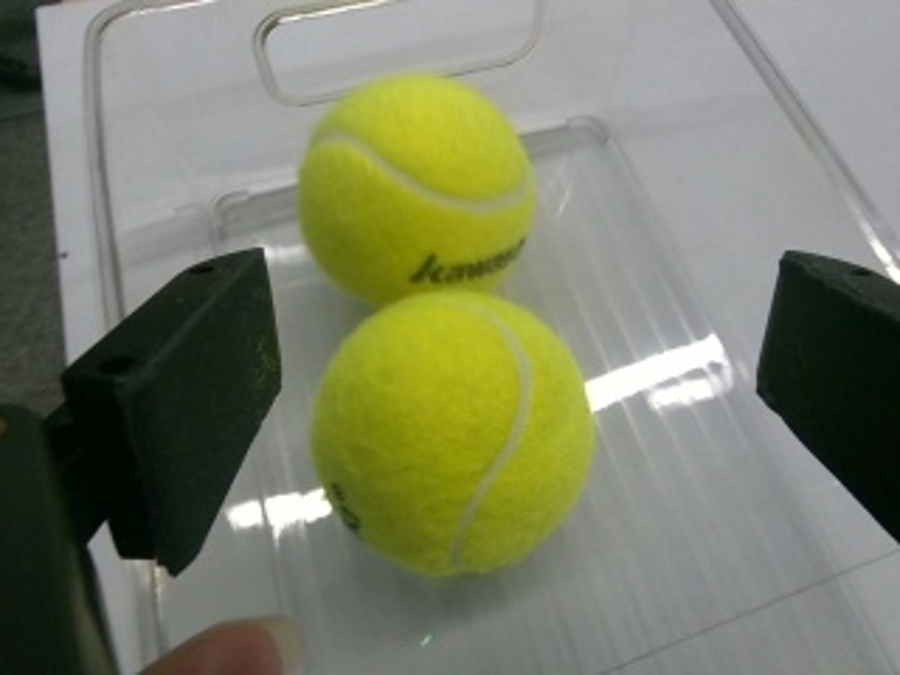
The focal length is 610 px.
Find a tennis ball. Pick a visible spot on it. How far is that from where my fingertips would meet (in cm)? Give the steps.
Where the fingertips would meet: pixel (507, 311), depth ≈ 10.8 cm
Tennis ball: pixel (448, 417), depth ≈ 12.0 cm
Ahead = object depth − fingertip depth = 12.0 − 10.8 = 1.2 cm
Right of the fingertips ≈ -1.1 cm
Down from the fingertips ≈ 2.0 cm
Total distance = √(ahead² + right² + down²) = √(1.2² + (-1.1)² + 2.0²) = 2.6 cm
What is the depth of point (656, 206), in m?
0.221
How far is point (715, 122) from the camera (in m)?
0.241
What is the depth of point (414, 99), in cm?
14.5
